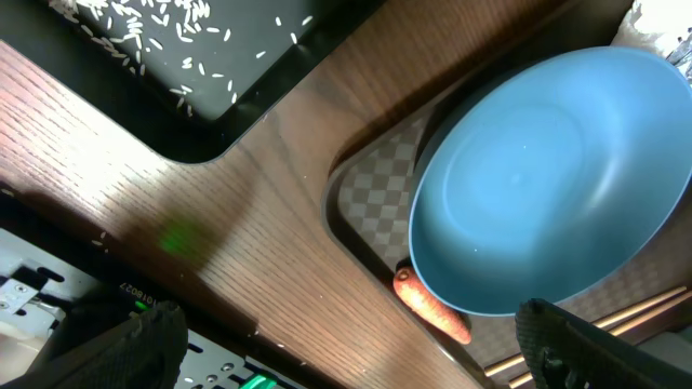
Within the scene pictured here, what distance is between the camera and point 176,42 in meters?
0.184

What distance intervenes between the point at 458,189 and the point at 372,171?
0.225ft

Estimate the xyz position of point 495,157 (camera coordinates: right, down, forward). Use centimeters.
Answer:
(10.7, -2.8, 25.4)

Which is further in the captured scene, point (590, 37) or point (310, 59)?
point (590, 37)

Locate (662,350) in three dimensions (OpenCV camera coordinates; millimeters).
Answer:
(382, 189, 423)

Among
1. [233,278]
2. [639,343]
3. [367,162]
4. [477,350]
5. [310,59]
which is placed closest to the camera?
[310,59]

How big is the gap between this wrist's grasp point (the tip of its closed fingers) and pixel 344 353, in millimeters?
282

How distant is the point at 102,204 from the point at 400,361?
12.32 inches

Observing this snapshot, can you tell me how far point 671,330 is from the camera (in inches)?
16.92

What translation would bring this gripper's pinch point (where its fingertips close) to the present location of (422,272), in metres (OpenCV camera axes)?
(0.051, 0.018, 0.142)

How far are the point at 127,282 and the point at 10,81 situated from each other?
0.134 metres

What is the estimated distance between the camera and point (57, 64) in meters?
0.163

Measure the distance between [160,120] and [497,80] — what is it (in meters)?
0.200

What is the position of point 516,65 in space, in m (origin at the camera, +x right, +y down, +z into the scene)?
(0.110, -0.085, 0.228)

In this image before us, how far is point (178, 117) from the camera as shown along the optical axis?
0.202 metres

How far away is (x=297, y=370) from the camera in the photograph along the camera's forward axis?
1.122ft

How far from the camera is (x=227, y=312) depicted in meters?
0.293

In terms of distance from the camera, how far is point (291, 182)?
9.54 inches

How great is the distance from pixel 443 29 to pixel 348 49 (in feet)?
0.193

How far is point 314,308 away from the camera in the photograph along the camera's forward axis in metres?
0.309

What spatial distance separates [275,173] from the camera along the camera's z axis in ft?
0.777

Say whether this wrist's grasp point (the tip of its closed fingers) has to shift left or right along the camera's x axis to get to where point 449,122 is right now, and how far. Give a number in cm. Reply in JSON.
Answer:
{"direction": "right", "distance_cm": 6.6}

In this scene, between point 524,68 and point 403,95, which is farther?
point 403,95

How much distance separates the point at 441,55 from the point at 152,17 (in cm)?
16.2

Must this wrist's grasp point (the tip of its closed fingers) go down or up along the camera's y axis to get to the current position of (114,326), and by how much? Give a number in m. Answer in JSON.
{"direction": "down", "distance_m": 0.054}

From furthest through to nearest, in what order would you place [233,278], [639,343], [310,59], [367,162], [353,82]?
[639,343]
[233,278]
[367,162]
[353,82]
[310,59]
